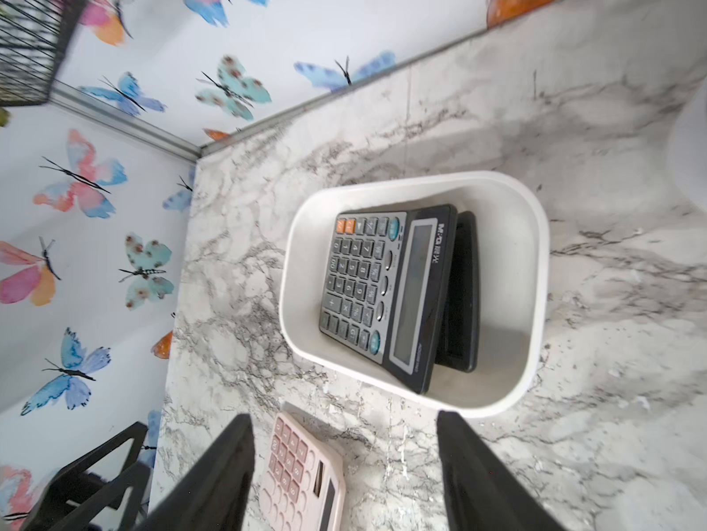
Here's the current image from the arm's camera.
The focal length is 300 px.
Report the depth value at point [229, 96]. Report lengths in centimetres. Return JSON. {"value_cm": 47.0}
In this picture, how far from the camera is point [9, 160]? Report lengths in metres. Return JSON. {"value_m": 0.439}
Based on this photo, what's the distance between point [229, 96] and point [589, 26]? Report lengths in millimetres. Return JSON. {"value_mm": 456}
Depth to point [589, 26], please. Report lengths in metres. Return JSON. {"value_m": 0.245}
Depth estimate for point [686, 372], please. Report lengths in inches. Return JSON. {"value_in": 7.6}
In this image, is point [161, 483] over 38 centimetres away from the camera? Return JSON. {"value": true}
